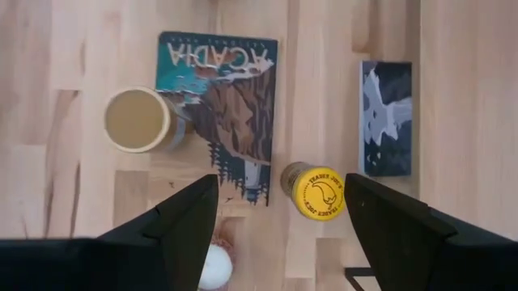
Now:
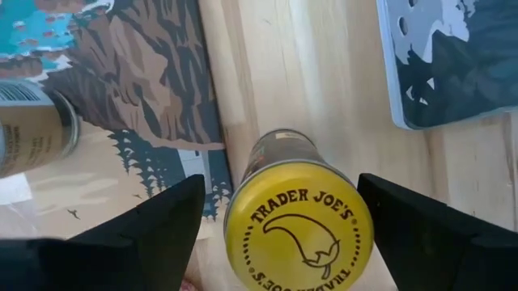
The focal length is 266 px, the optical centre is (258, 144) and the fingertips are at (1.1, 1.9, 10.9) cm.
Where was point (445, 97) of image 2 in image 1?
[384, 163]
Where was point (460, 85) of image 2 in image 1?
[391, 159]
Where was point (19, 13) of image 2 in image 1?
[182, 71]
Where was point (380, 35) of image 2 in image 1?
[359, 127]
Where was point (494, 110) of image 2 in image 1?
[405, 175]
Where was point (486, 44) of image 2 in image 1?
[404, 143]
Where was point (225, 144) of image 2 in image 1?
[270, 163]
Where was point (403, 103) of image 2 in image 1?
[365, 162]
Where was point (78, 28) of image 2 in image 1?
[211, 86]
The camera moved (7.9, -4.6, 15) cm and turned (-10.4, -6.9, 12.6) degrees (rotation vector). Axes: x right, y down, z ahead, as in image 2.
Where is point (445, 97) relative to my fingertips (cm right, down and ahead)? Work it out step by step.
Match in image 1: (384, 163)
Lens distortion: small
Corrected for the turn = (384, 163) rotated by (10.4, 6.9, -12.6) degrees = (423, 80)
Parallax in x = 423 − 445 = -22 px
Pixels from centre = 423 − 258 = 165 px
Depth = (focal length × move right − pixels from centre × move ahead) ÷ parallax = (266 × 7.9 − 165 × 15) ÷ (-22) = (2101.4 − 2475) ÷ (-22) = -373.6 ÷ (-22) = 17.0 cm
Right of the camera = (x − centre x) × depth ÷ focal length = (445 − 258) × 17.0 ÷ 266 = 12.0 cm
Down from the camera = (y − centre y) × depth ÷ focal length = (97 − 144) × 17.0 ÷ 266 = -3.0 cm
From the fingertips = (right, down, depth) − fingertips = (12.0, -3.0, 17.0) − (1.1, 1.9, 10.9) = (10.9, -4.9, 6.1) cm
Is that point where the fingertips would close? no
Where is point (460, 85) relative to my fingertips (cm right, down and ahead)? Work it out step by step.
Match in image 1: (391, 159)
Lens distortion: small
Corrected for the turn = (391, 159) rotated by (10.4, 6.9, -12.6) degrees = (431, 74)
Parallax in x = 431 − 460 = -29 px
Pixels from centre = 431 − 258 = 173 px
Depth = (focal length × move right − pixels from centre × move ahead) ÷ parallax = (266 × 7.9 − 173 × 15) ÷ (-29) = (2101.4 − 2595) ÷ (-29) = -493.6 ÷ (-29) = 17.0 cm
Right of the camera ≈ 13.0 cm
Down from the camera ≈ -3.9 cm
From the fingertips = (right, down, depth) − fingertips = (13.0, -3.9, 17.0) − (1.1, 1.9, 10.9) = (11.9, -5.8, 6.1) cm
Is that point where the fingertips would close? no
